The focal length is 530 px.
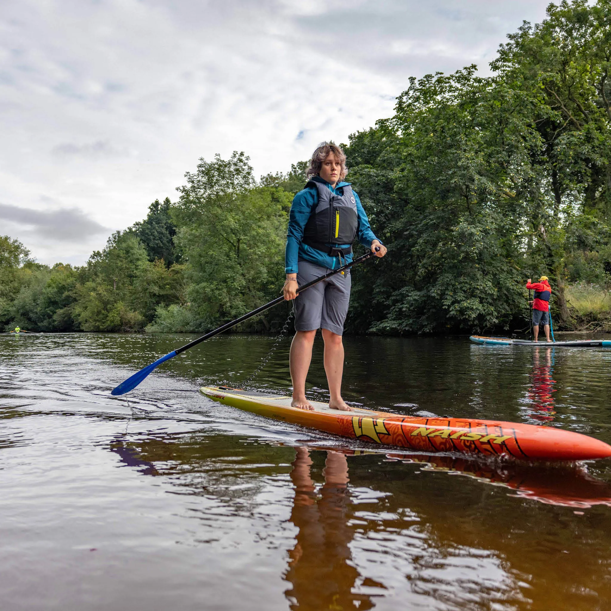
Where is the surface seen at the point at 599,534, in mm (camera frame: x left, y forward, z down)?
(-1108, 1985, 864)

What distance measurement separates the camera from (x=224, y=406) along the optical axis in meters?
5.16

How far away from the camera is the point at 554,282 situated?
21.5m

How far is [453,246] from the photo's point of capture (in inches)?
783

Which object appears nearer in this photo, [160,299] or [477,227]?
[477,227]

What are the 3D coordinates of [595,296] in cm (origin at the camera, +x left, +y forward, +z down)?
(-1158, 2105, -36)

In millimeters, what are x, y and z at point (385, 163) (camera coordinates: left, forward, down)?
(-3851, 25516, -6886)

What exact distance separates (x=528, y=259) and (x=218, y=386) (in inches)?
719

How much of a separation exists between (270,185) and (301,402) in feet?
172

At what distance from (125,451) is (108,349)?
1205 cm

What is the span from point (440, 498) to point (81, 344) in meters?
17.3

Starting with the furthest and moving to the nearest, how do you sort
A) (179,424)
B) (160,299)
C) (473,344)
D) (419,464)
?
(160,299) → (473,344) → (179,424) → (419,464)

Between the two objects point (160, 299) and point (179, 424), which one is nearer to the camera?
point (179, 424)

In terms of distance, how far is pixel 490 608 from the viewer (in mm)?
1501

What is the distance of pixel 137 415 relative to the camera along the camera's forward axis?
4648mm

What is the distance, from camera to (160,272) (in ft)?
177

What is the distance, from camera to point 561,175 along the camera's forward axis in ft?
69.7

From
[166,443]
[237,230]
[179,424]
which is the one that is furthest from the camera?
[237,230]

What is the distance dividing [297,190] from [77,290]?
1085 inches

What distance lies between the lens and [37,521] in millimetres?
2141

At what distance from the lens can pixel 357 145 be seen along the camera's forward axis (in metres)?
29.2

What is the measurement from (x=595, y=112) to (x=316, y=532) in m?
25.1

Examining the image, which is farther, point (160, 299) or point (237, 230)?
point (160, 299)
